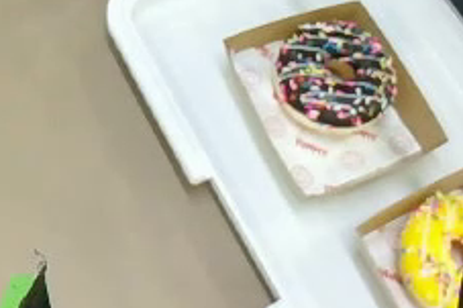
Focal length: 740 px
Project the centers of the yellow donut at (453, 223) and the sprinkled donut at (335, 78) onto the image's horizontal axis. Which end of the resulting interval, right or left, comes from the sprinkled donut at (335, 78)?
left
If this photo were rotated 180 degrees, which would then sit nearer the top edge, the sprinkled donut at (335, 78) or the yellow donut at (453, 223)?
the yellow donut
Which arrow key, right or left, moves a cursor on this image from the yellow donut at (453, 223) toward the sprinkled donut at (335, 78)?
left
